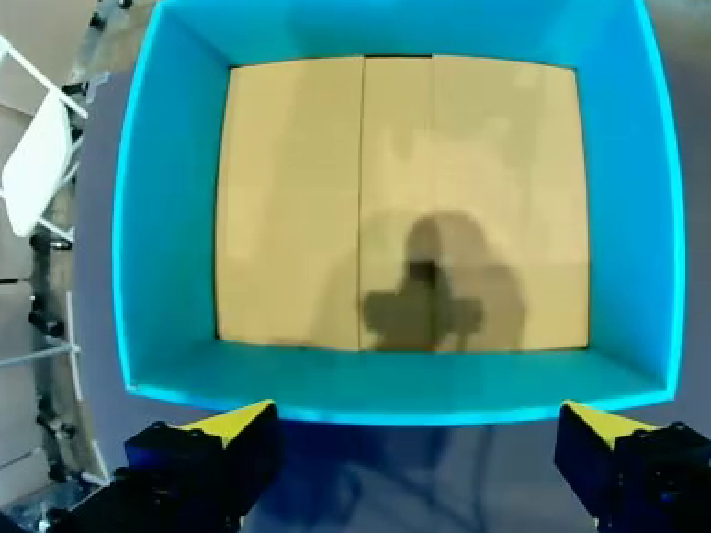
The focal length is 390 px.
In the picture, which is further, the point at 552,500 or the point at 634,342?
the point at 552,500

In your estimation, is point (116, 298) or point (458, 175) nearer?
point (116, 298)

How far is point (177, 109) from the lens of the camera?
28.7cm

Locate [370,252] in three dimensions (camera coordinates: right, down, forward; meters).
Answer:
(0.013, -0.012, 0.341)

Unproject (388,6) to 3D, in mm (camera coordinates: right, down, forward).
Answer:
(18, -204, 256)

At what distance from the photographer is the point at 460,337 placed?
32.9 cm

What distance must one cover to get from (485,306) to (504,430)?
0.416 feet

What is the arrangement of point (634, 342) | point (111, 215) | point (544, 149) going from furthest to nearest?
1. point (111, 215)
2. point (544, 149)
3. point (634, 342)

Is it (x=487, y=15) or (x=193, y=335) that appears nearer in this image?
(x=487, y=15)

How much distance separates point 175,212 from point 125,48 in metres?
1.69

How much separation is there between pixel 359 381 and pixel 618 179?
0.25 m

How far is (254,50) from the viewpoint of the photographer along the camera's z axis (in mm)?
329

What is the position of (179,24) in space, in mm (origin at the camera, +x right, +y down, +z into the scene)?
(-160, -201, 261)

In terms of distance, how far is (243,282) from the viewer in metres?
0.36

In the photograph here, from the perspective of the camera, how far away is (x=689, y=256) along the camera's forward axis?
292 millimetres

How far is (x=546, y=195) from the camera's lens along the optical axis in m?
0.31

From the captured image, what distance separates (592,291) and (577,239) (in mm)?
50

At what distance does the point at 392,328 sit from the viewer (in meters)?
0.34

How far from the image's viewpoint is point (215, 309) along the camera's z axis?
367 mm

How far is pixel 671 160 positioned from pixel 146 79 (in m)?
0.37

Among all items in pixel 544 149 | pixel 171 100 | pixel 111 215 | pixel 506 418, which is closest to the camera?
pixel 506 418

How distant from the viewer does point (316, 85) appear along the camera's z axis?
347 mm

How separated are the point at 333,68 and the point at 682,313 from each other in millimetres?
358
